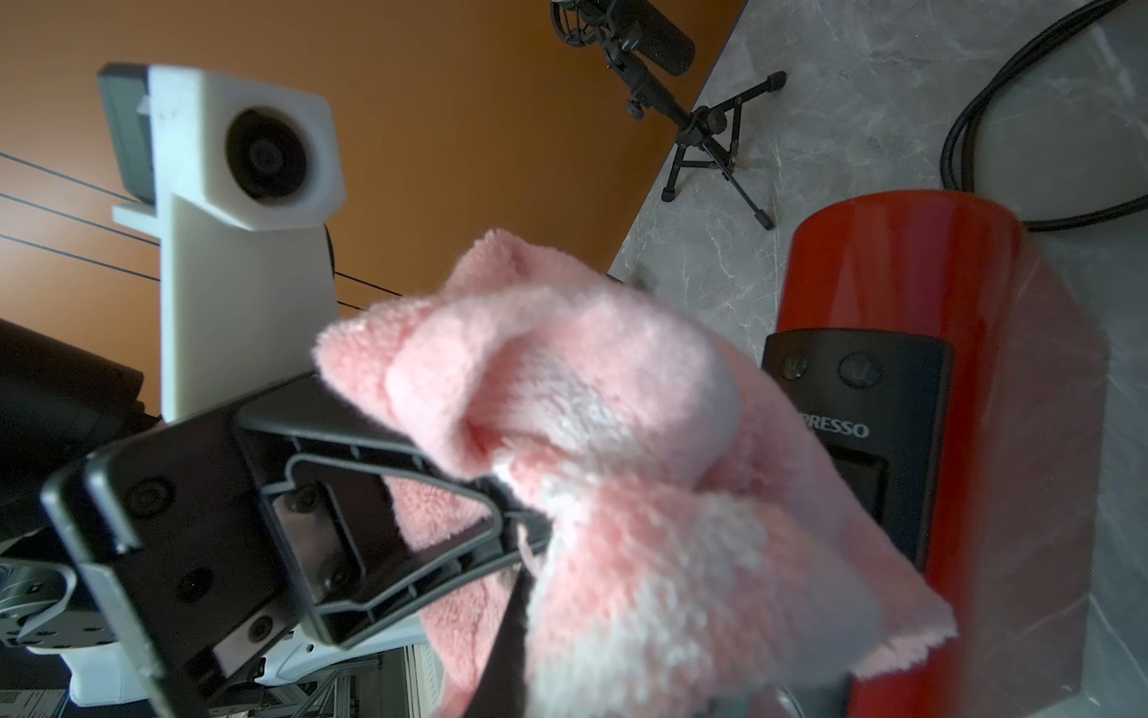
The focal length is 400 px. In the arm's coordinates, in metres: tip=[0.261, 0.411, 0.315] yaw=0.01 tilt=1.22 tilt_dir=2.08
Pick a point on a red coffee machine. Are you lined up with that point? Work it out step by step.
Red coffee machine: at (934, 347)
Going straight down, the gripper lands at: (939, 588)
Offset right in the image ≈ 0.068 m
Offset up in the image ≈ 0.066 m
Image right, in the arm's axes = (cos(yaw), sin(yaw)) = (cos(0.01), sin(0.01)) = (1.000, 0.010)
Image up, in the arm's axes = (-sin(yaw), cos(yaw)) = (-0.010, 1.000)
Move = offset right · image right + offset up · image up = 0.068 · (1.000, 0.010) + 0.066 · (-0.010, 1.000) = (0.067, 0.067) m
New position = tip + move = (0.261, 0.411) + (0.067, 0.067) = (0.328, 0.478) m
Distance to move = √(0.067² + 0.067²) = 0.095 m
Lined up (within 0.02 m)? 0.095 ≥ 0.02, so no
